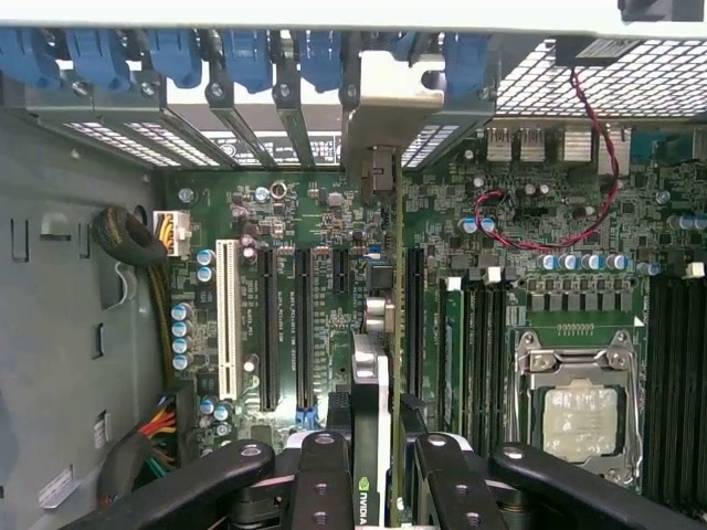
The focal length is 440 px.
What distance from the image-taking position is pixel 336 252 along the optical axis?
23.8 cm

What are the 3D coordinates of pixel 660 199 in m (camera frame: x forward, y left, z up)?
(0.248, -0.177, 0.041)

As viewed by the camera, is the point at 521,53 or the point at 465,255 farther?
the point at 465,255

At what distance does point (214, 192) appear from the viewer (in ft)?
0.784

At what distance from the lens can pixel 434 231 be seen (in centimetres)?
24.5

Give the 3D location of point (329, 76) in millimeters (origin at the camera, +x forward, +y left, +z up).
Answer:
(125, 7, 56)

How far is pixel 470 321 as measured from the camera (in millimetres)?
247

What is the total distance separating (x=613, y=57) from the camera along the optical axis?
0.112m

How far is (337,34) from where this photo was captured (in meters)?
0.119

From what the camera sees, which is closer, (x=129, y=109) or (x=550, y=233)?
(x=129, y=109)

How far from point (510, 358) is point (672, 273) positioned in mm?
98

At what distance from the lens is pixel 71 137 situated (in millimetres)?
158

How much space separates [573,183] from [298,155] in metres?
0.156

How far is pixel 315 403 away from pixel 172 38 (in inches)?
7.54

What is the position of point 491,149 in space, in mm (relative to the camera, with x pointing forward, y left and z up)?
(227, -73, 63)

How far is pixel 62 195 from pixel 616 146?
249mm

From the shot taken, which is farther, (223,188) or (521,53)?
(223,188)

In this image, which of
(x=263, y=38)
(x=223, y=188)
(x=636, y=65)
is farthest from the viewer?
(x=223, y=188)

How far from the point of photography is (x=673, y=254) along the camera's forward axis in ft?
0.818

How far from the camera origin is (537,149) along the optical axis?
22.8cm

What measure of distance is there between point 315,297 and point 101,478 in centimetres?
12.8

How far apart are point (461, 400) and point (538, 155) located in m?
0.142

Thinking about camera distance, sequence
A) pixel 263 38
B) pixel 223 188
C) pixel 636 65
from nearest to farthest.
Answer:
pixel 263 38 → pixel 636 65 → pixel 223 188
